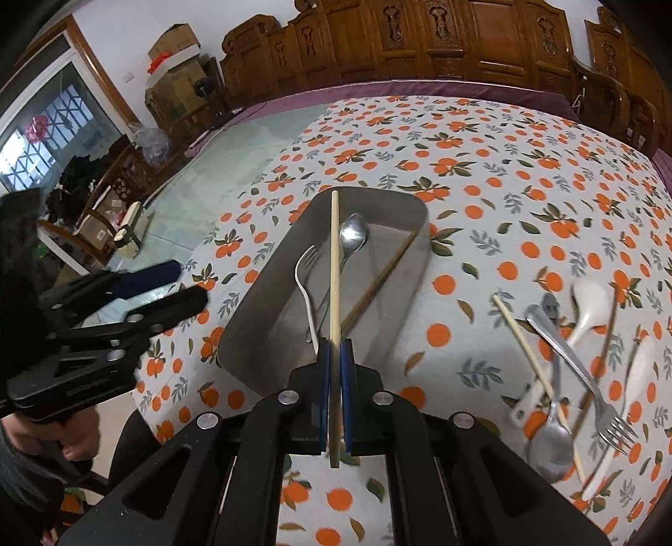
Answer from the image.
Please identify which of the spot at pixel (212, 250) and the spot at pixel (300, 364) is nearest the camera.
Answer: It looks like the spot at pixel (300, 364) is nearer.
Estimate the true distance between the spot at pixel (156, 343) and the spot at pixel (349, 131). Give it in inches.
Answer: Roughly 19.9in.
Is the spot at pixel (349, 131) nearer the camera than the spot at pixel (345, 159) is? Reply YES or NO.
Answer: NO
